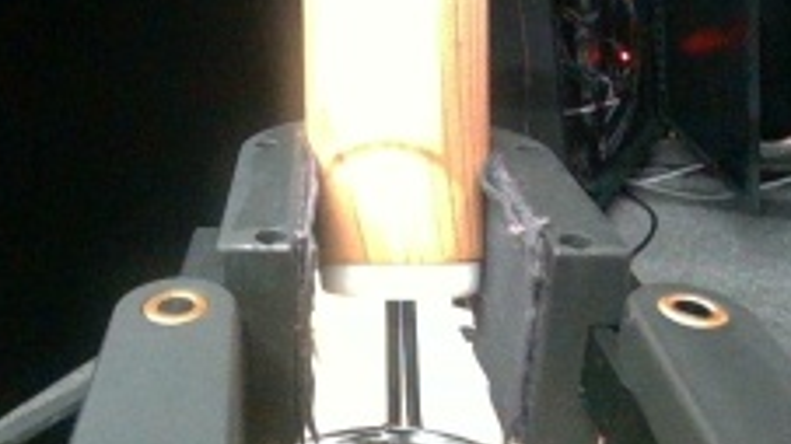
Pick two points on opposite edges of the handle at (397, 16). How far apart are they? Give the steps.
Physical size ≈ 2.4 cm
Endpoints: (302, 19), (487, 14)
Size in the image = √((487 - 302)² + (19 - 14)²) = 185 px
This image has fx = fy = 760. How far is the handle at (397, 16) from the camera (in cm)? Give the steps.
Depth = focal length · physical size / size in the image = 760 · 2.4 / 185 = 9.9 cm
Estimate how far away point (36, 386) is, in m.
1.245
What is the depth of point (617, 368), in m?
0.071
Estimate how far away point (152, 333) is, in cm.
6.6
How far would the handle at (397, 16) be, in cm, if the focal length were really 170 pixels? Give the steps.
Depth = focal length · physical size / size in the image = 170 · 2.4 / 185 = 2.2 cm
